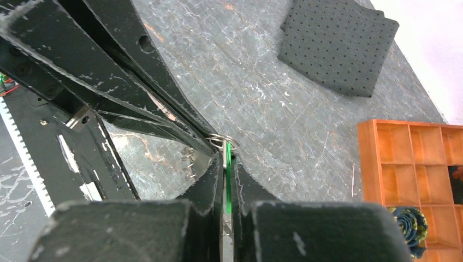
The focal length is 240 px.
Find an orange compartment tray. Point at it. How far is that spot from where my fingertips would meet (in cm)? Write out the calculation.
Where the fingertips would meet: pixel (227, 158), depth ≈ 15.0 cm
Orange compartment tray: pixel (410, 150), depth ≈ 48.9 cm
Forward = object depth − fingertip depth = 48.9 − 15.0 = 33.9 cm
Right of the fingertips ≈ 37.9 cm
Down from the fingertips ≈ 2.2 cm
Total distance = √(forward² + right² + down²) = √(33.9² + 37.9² + 2.2²) = 50.9 cm
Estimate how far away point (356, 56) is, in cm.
51.1
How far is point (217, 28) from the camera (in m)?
0.501
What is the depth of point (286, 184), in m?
0.466
